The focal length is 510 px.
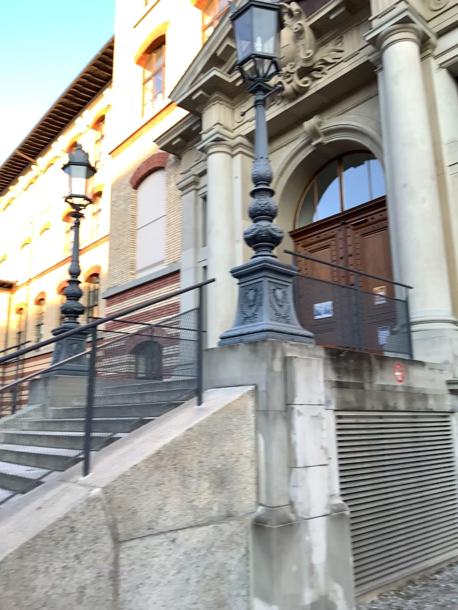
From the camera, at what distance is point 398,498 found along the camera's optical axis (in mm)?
4941

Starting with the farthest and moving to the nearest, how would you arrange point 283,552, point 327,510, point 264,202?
point 264,202 → point 327,510 → point 283,552

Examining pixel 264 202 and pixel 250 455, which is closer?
pixel 250 455

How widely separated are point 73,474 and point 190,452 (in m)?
0.79

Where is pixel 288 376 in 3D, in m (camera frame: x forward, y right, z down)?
(4.03, 0.48, 0.62)

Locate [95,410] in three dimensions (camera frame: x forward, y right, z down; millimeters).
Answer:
(3387, -886, 745)

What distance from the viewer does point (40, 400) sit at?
3131mm

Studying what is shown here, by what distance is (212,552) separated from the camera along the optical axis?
350cm

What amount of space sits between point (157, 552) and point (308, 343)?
6.60ft

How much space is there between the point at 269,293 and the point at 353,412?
1343mm

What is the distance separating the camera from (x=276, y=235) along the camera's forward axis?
478 centimetres

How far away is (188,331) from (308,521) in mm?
1719

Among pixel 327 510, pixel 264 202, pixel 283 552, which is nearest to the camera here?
pixel 283 552

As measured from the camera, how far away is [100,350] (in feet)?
11.5

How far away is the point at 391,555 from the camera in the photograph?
473cm

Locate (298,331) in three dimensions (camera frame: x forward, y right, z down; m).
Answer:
(4.45, 0.62, 0.29)

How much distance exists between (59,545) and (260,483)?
5.19 ft

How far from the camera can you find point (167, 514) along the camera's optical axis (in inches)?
130

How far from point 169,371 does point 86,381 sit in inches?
30.1

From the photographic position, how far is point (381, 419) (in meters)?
4.93

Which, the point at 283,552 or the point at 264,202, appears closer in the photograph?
the point at 283,552

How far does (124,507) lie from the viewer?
3088 mm
